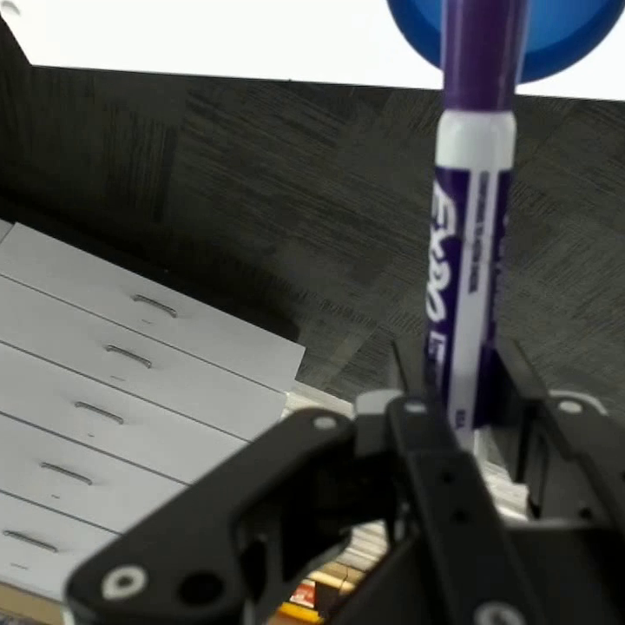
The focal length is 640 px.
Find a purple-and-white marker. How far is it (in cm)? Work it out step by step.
Pixel: (463, 328)
Endpoints: (432, 218), (505, 225)
Size in pixels = √((505 - 432)² + (225 - 218)²) = 73 px
Actual size ≈ 1.6 cm
Distance = focal length · actual size / size in pixels = 640 · 1.6 / 73 = 14.0 cm
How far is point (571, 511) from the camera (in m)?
0.106
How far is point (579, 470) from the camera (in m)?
0.102
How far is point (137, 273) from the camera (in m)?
1.582
